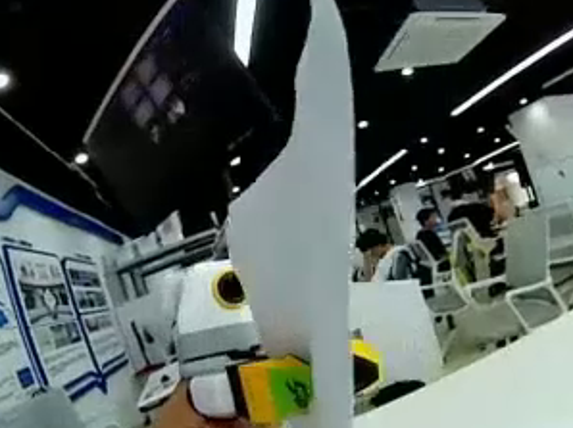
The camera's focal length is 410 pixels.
**the camera and the spot at [110, 309] more than 1.7 m apart?**
yes

**Can you tell how far the spot at [541, 219] is from the camera (metres)? Number only.**
1.96

**For the spot at [472, 369] and the spot at [191, 332], whose distance to the camera is larger?**
spot at [472, 369]

**If you measured straight from the spot at [110, 309] to the spot at [472, 369] with a ruler, what would you get (metres)? Number only.**
4.28

